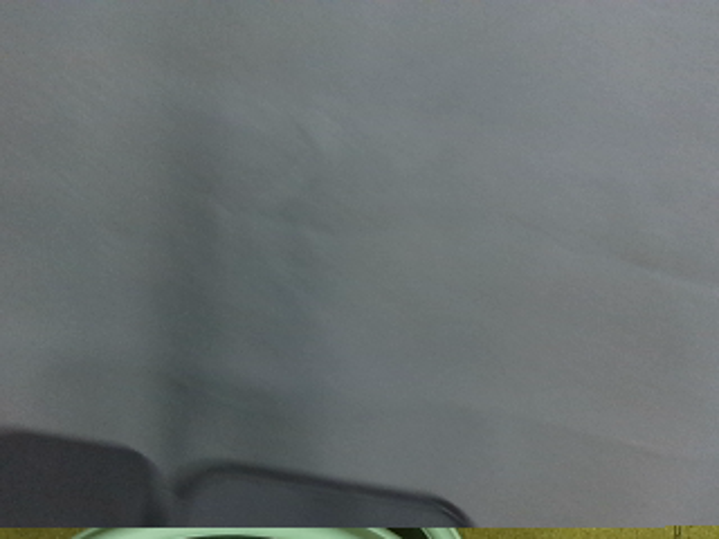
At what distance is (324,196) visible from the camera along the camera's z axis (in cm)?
36.7

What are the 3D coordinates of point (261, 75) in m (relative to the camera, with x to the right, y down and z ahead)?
(-0.054, -0.096, 0.342)

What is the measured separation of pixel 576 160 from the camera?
380mm

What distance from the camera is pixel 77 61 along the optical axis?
0.35 meters

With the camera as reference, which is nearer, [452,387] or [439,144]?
[439,144]

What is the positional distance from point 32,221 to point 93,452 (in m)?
0.17

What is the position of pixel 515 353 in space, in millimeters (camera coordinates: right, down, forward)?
(93, 54, 440)

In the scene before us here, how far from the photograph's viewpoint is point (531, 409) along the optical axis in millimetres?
461

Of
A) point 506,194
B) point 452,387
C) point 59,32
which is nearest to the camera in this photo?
point 59,32

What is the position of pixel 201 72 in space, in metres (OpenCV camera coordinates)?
(-0.084, -0.097, 0.343)

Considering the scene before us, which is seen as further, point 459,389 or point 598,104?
point 459,389

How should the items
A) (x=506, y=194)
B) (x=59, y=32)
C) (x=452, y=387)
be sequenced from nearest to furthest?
1. (x=59, y=32)
2. (x=506, y=194)
3. (x=452, y=387)

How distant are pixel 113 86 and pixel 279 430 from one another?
0.23 meters

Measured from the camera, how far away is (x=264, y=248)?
1.249 feet

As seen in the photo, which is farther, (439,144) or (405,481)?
(405,481)

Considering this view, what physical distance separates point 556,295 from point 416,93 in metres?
0.15

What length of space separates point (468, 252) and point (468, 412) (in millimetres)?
122

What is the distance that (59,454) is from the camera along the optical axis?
0.862 feet

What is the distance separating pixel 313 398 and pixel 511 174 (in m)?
0.18

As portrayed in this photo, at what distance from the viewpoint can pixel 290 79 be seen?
1.124 ft

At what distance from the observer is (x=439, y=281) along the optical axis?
0.41m

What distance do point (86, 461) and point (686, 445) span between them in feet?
1.27

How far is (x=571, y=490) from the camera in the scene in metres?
0.49
